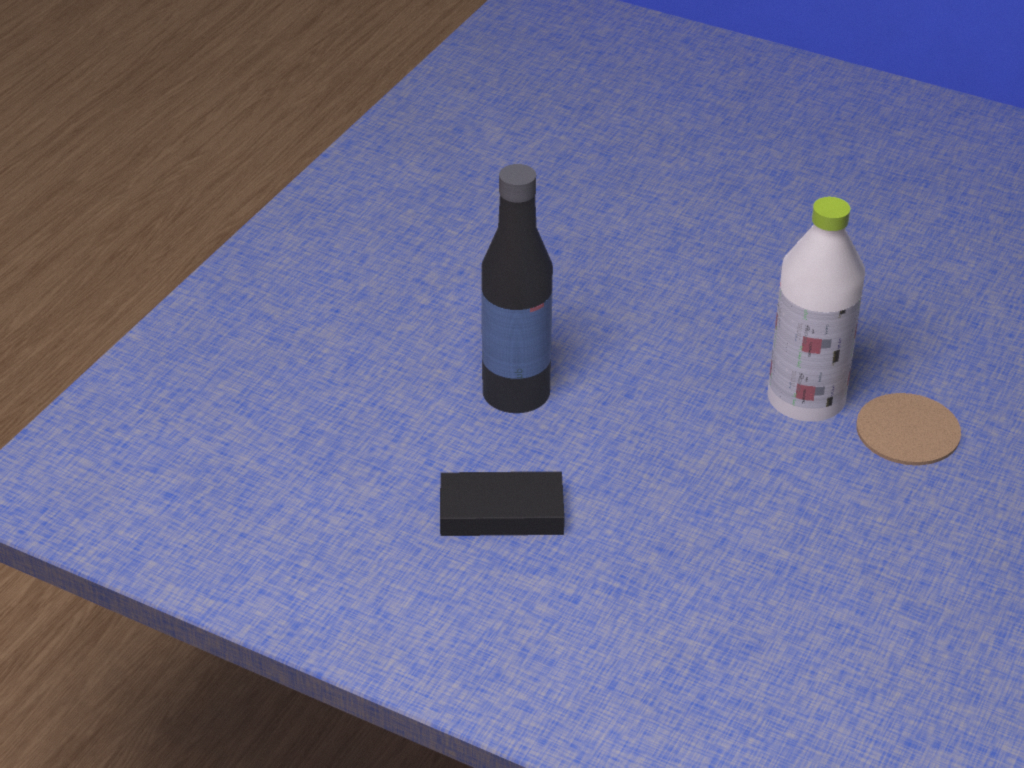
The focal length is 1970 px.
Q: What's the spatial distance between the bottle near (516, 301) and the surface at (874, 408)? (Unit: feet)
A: ~1 ft
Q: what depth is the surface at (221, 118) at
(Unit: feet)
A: ~10 ft
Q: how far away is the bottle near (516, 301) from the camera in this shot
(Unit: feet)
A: ~5 ft
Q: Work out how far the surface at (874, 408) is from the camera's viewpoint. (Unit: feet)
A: ~6 ft
